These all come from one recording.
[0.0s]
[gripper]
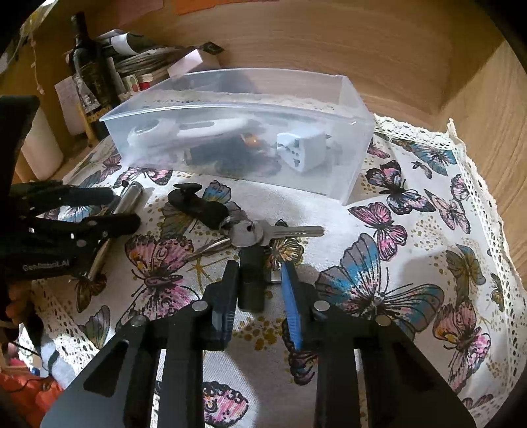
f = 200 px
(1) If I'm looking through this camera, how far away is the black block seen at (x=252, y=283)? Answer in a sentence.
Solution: The depth of the black block seen at (x=252, y=283) is 116 mm.
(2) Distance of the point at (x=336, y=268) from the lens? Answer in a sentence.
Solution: From the viewpoint of this photo, the point at (x=336, y=268) is 125 mm away.
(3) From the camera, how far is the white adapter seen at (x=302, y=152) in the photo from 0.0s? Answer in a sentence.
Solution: The depth at the white adapter seen at (x=302, y=152) in the photo from 0.0s is 137 mm.
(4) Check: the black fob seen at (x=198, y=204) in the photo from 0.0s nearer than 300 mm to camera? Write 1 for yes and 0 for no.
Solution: 1
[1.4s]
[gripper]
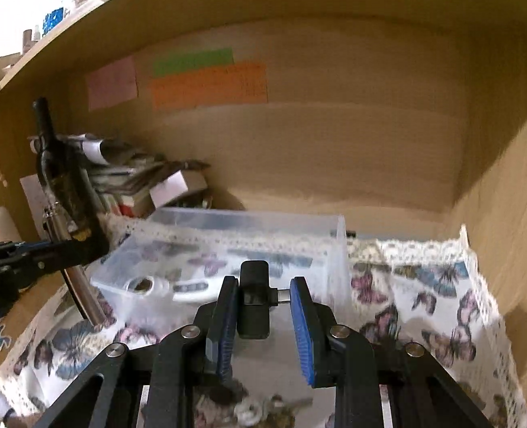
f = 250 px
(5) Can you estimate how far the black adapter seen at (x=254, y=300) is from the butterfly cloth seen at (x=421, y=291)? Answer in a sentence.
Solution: The direct distance between the butterfly cloth seen at (x=421, y=291) and the black adapter seen at (x=254, y=300) works out to 259 mm.
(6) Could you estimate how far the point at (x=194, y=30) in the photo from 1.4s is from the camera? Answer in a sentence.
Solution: Along the camera's viewing axis, the point at (x=194, y=30) in the photo from 1.4s is 296 mm out.
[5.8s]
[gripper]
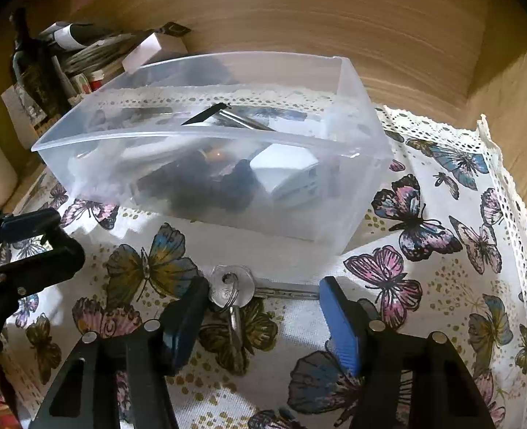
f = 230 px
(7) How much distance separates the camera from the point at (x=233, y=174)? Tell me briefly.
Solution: The depth at the point at (x=233, y=174) is 101 mm.
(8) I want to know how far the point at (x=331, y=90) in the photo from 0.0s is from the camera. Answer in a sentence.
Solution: The depth at the point at (x=331, y=90) in the photo from 0.0s is 220 mm.
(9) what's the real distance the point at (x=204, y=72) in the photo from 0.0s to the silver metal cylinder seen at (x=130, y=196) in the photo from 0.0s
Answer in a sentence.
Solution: The 3D distance between the point at (x=204, y=72) in the photo from 0.0s and the silver metal cylinder seen at (x=130, y=196) in the photo from 0.0s comes to 211 mm.
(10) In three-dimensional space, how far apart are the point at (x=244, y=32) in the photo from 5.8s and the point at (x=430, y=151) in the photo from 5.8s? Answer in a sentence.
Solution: As the crow flies, the point at (x=244, y=32) in the photo from 5.8s to the point at (x=430, y=151) in the photo from 5.8s is 284 mm.
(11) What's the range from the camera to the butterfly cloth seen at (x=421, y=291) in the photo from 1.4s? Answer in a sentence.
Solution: The depth at the butterfly cloth seen at (x=421, y=291) in the photo from 1.4s is 262 mm.
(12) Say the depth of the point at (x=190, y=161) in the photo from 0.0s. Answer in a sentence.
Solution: The point at (x=190, y=161) in the photo from 0.0s has a depth from the camera of 177 mm.
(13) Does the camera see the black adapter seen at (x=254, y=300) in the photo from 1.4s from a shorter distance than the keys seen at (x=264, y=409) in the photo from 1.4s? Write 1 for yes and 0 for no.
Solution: 1
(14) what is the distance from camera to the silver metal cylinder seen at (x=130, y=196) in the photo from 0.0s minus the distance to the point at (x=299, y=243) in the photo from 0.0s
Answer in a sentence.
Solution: The depth of the silver metal cylinder seen at (x=130, y=196) in the photo from 0.0s exceeds that of the point at (x=299, y=243) in the photo from 0.0s by 22 mm.
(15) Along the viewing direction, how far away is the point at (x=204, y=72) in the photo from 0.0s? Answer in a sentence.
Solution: The z-distance from the camera to the point at (x=204, y=72) in the photo from 0.0s is 233 mm.
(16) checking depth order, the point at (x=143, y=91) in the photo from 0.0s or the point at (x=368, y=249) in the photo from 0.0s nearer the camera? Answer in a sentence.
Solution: In the depth comparison of the point at (x=143, y=91) in the photo from 0.0s and the point at (x=368, y=249) in the photo from 0.0s, the closer one is the point at (x=368, y=249) in the photo from 0.0s.
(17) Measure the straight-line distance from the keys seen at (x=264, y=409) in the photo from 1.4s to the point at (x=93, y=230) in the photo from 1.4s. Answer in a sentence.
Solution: From the keys seen at (x=264, y=409) in the photo from 1.4s to the point at (x=93, y=230) in the photo from 1.4s it is 366 mm.
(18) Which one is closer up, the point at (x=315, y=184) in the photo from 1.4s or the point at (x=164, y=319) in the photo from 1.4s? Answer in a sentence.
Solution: The point at (x=315, y=184) in the photo from 1.4s and the point at (x=164, y=319) in the photo from 1.4s differ in depth, and the closer of them is the point at (x=164, y=319) in the photo from 1.4s.
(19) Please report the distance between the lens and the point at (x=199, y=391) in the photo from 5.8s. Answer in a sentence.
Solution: Looking through the camera, the point at (x=199, y=391) in the photo from 5.8s is about 84 mm away.
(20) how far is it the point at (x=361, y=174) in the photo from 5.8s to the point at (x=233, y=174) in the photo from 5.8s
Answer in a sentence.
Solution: A string stretched from the point at (x=361, y=174) in the photo from 5.8s to the point at (x=233, y=174) in the photo from 5.8s would measure 55 mm.
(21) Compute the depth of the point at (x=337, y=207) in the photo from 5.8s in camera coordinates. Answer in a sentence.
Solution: The point at (x=337, y=207) in the photo from 5.8s is at a depth of 102 mm.
